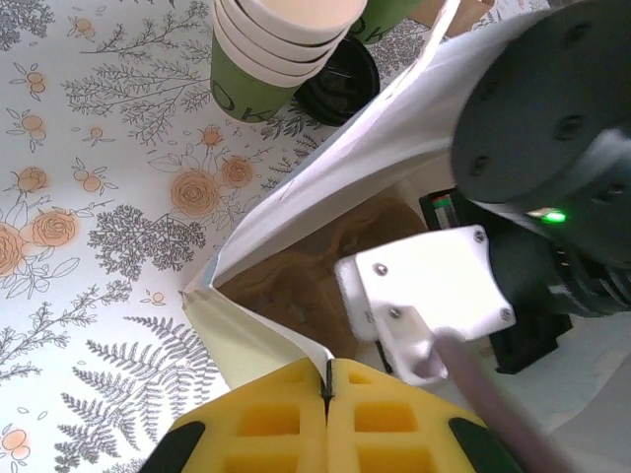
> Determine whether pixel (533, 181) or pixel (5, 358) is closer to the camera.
pixel (533, 181)
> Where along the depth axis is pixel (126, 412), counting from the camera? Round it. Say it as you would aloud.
twenty-eight centimetres
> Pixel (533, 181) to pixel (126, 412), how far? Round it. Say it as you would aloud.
thirty centimetres
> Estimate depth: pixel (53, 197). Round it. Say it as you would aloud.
twenty-nine centimetres
